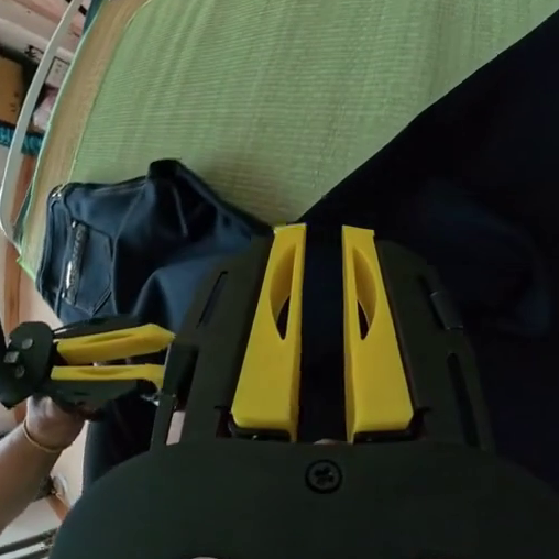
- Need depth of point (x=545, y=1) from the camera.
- About 17.1 centimetres from the camera.
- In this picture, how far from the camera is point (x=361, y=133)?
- Roughly 31.0 centimetres.
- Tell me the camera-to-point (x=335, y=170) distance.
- 32.9 centimetres from the camera.
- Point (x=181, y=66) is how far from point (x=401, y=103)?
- roughly 41.8 centimetres
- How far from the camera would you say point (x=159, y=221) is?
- 42.0 centimetres or so.
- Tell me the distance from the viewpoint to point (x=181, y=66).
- 47.1 centimetres.
